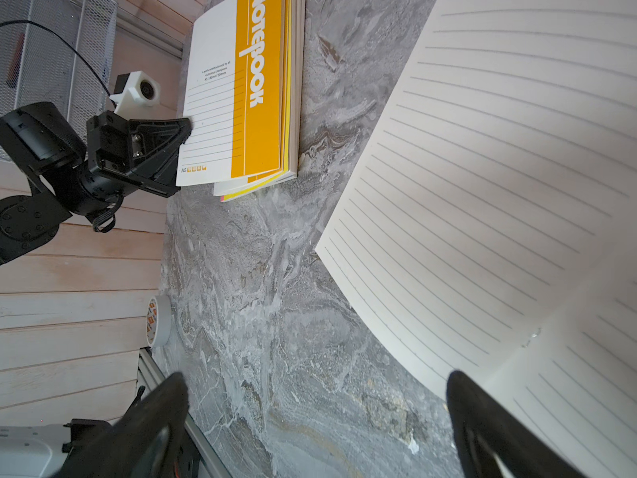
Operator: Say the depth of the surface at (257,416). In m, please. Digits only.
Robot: 0.288
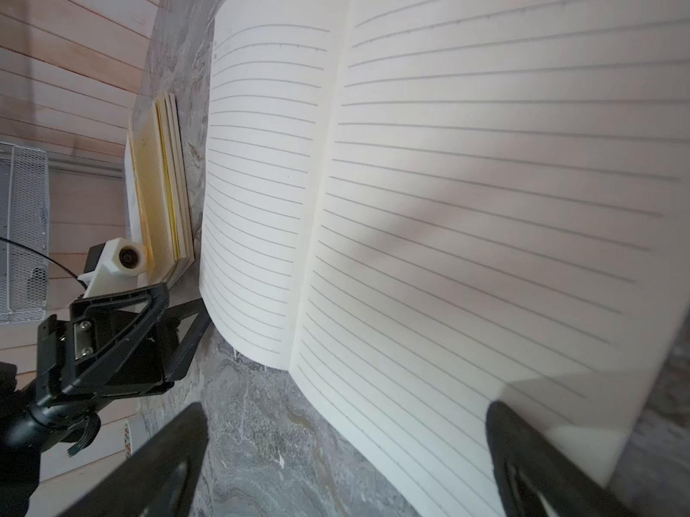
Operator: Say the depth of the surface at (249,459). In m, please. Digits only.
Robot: 0.240
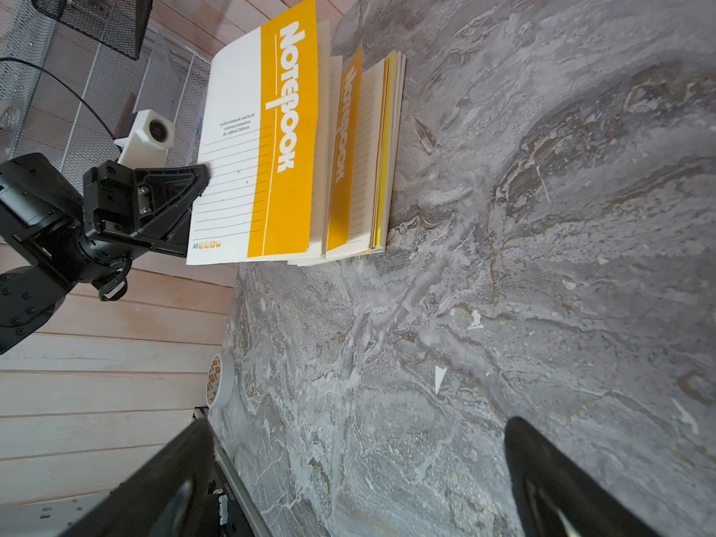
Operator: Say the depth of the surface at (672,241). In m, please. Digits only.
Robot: 0.143
